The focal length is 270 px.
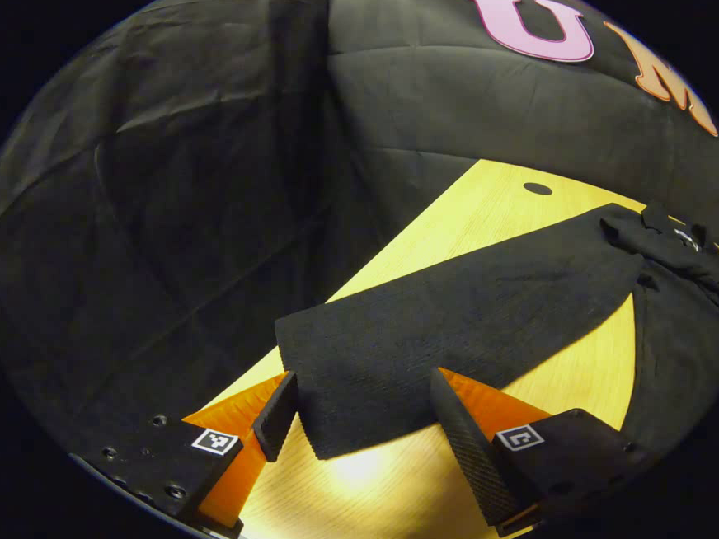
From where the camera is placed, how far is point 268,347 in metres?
0.567

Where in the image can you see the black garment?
(677,327)

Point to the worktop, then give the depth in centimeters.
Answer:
[495, 213], 26.0 centimeters

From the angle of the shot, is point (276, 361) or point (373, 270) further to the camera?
point (373, 270)

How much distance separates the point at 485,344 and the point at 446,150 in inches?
21.91

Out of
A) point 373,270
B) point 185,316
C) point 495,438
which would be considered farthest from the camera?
point 185,316

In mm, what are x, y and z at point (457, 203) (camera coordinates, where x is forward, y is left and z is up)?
(287, -117, 90)

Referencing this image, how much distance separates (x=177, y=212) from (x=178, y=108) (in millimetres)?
199

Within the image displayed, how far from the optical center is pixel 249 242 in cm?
47.5

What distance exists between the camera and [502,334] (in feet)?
0.466

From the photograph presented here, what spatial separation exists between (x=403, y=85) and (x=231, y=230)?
1.768 feet

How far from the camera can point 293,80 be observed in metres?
0.420

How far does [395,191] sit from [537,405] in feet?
2.192

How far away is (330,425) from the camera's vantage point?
11.0cm

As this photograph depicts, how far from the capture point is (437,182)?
0.600 meters

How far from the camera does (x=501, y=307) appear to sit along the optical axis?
0.519 ft

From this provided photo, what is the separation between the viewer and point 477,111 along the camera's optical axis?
42.9 centimetres

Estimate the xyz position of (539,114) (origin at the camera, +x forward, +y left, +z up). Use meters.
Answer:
(0.352, -0.376, 0.364)

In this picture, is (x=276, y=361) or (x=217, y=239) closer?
(x=276, y=361)
